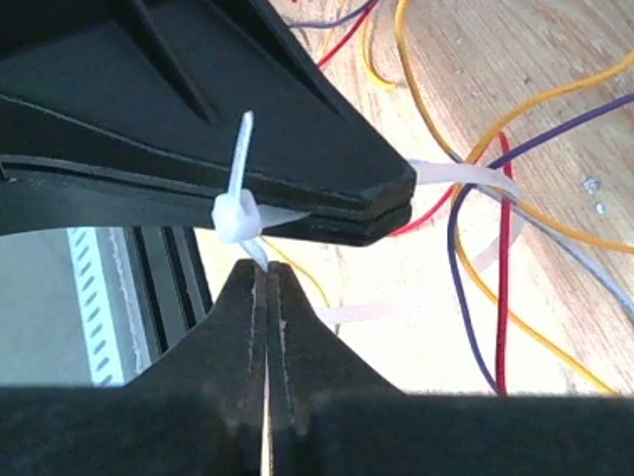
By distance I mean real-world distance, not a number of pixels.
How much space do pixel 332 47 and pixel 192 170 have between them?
0.582ft

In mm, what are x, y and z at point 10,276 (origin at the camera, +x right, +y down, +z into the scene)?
(-255, 32, 540)

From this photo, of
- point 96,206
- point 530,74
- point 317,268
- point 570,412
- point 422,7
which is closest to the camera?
point 570,412

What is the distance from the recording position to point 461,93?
22.7 centimetres

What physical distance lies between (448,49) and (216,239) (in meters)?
0.154

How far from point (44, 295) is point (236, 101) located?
1.346 feet

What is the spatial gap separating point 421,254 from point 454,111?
0.169ft

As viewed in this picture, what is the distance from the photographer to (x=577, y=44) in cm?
19.7

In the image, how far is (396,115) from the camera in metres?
0.249

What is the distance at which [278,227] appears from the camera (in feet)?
0.390

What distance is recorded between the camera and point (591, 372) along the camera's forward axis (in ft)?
0.624

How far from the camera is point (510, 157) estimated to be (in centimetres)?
21.1

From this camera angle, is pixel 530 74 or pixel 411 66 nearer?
pixel 530 74

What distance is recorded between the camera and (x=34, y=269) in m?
0.501

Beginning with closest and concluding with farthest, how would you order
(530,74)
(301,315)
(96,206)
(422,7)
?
(301,315), (96,206), (530,74), (422,7)

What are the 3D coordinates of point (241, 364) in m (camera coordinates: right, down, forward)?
(-0.010, 0.016, 0.087)

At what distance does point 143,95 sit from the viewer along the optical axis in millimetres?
123

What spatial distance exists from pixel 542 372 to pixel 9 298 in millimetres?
467

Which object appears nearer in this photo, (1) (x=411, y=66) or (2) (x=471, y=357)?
(2) (x=471, y=357)

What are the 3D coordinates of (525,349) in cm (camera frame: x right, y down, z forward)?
(6.3, 3.3, 20.5)

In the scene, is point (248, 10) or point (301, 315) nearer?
point (301, 315)

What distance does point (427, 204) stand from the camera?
0.775 feet

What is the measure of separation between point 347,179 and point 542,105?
0.386 feet
